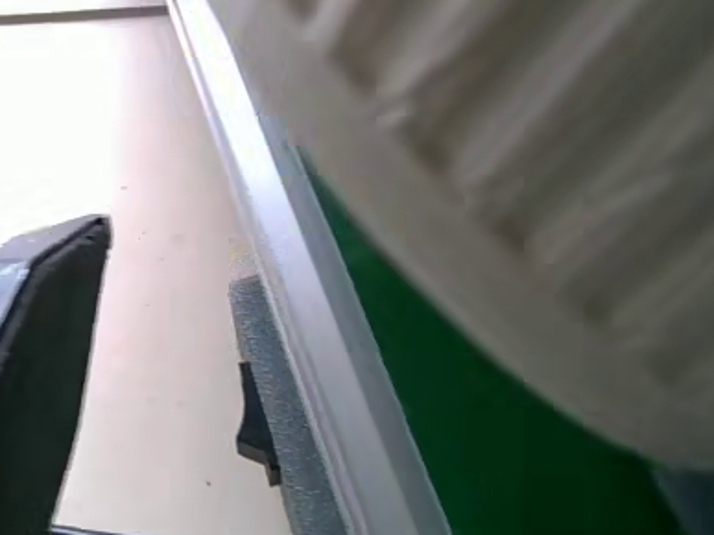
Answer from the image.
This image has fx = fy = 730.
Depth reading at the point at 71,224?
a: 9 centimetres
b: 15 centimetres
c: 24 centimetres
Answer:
a
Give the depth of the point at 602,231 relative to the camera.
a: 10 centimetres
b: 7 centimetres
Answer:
b
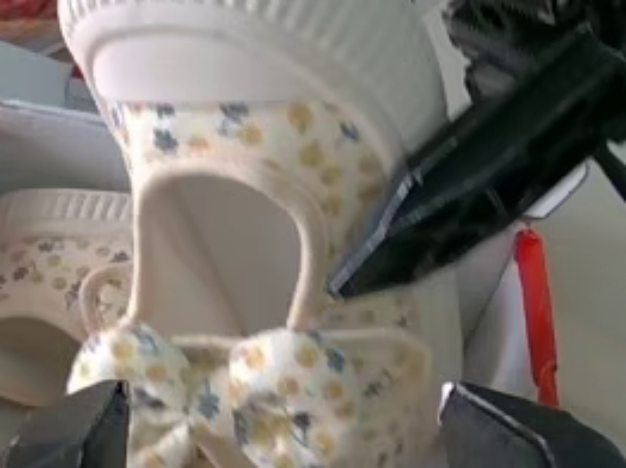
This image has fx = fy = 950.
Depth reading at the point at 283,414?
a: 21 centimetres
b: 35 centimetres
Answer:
a
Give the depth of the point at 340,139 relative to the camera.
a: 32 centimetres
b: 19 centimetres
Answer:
b
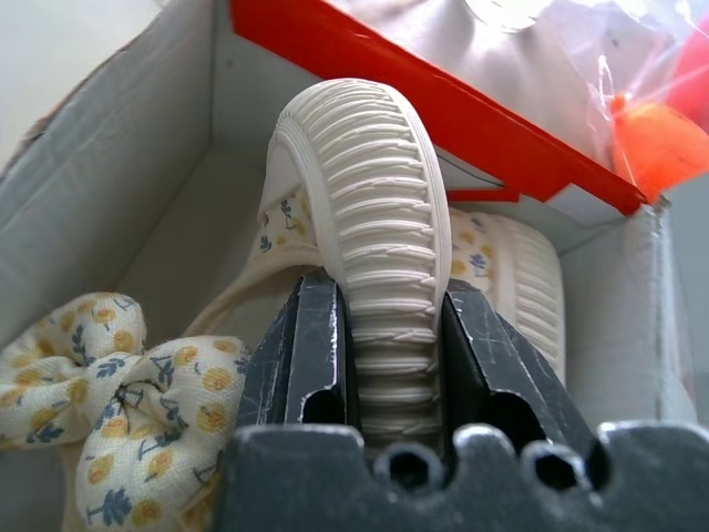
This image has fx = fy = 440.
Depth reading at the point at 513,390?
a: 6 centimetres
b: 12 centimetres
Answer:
a
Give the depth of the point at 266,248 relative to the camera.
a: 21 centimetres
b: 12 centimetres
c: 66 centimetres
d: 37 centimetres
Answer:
b
